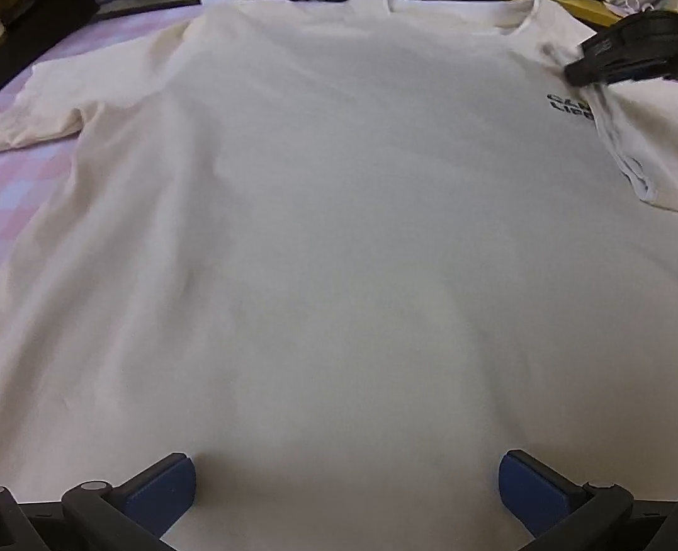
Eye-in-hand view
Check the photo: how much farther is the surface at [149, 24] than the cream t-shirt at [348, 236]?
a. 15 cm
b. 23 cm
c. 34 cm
b

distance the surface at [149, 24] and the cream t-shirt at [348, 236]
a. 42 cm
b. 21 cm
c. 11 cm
a

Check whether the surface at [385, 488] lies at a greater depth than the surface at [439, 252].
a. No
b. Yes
a

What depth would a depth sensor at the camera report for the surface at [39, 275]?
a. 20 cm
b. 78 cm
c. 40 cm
a

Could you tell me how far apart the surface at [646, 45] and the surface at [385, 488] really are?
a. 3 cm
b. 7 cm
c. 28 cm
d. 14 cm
c

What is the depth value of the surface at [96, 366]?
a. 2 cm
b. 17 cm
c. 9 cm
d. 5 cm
b

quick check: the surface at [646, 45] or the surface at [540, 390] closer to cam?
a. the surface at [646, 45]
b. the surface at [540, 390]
b

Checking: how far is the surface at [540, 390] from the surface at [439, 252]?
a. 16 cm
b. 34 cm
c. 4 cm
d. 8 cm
d

